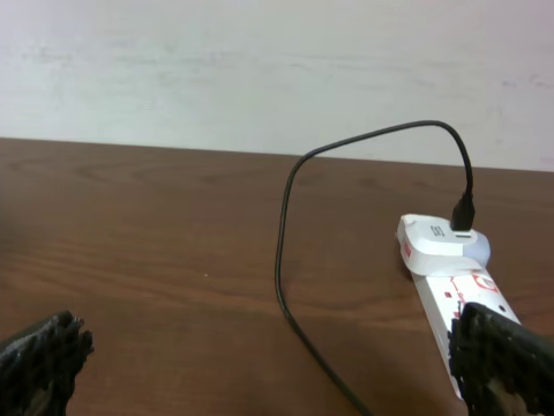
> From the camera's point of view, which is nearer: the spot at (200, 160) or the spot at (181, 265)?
Looks like the spot at (181, 265).
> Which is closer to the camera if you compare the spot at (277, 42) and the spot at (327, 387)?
The spot at (327, 387) sits closer.
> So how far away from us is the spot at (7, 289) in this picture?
It's about 0.339 metres away.
